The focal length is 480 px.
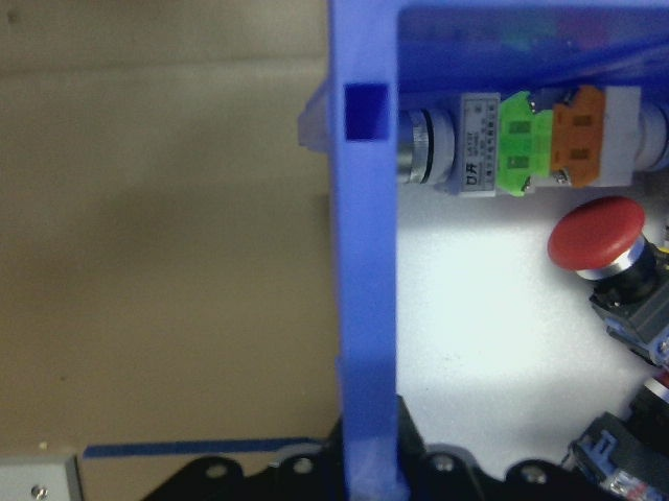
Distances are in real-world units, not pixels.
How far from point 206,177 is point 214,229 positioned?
0.031 metres

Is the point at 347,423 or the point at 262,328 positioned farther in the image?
the point at 262,328

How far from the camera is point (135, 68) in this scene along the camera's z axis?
28.3cm

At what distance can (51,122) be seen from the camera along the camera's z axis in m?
0.286

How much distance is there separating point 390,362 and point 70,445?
0.299m

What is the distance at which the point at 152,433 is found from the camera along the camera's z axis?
0.313 meters

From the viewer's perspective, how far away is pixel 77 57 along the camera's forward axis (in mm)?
282

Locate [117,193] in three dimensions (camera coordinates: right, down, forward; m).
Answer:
(-0.134, -0.034, 0.293)

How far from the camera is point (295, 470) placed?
0.112m

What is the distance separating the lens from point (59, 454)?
1.032 ft

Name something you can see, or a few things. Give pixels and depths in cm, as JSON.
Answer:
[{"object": "red mushroom push-button", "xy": [595, 235], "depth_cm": 25.1}, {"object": "green-and-orange switch block", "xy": [533, 141], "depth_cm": 22.3}, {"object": "wall", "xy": [366, 314], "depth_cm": 10.0}]

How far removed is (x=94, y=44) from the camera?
0.281 m

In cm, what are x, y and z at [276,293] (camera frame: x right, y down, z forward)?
(-3.9, 2.8, 30.3)

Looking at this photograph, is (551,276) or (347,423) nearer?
(347,423)

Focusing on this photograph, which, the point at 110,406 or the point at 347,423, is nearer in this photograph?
the point at 347,423

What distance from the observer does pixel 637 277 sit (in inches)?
9.65

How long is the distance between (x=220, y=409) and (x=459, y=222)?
192mm

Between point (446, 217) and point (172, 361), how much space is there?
192 millimetres
